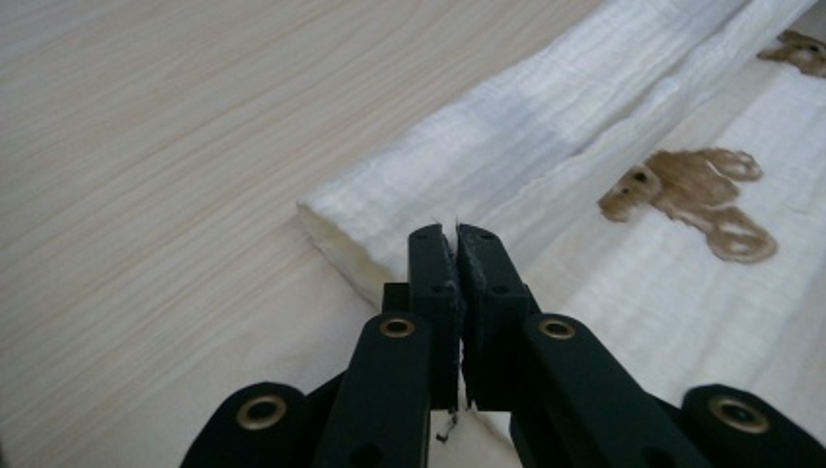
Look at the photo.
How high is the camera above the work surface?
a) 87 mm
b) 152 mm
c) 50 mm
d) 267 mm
b
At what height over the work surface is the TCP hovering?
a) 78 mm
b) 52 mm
b
